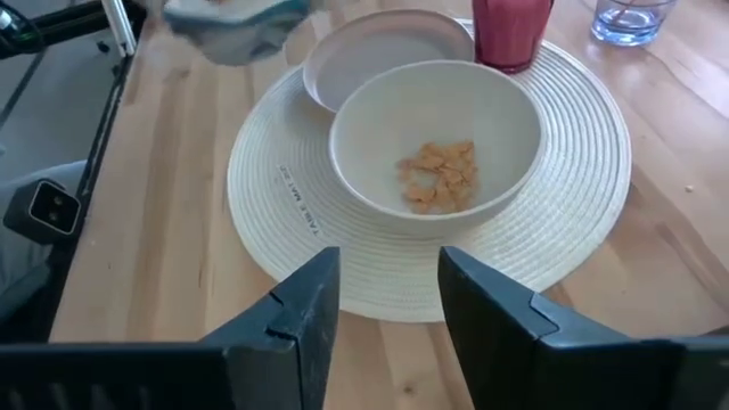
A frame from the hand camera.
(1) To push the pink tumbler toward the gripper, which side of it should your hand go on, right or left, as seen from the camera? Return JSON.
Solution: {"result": "right"}
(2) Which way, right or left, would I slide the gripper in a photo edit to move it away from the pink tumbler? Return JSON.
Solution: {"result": "left"}
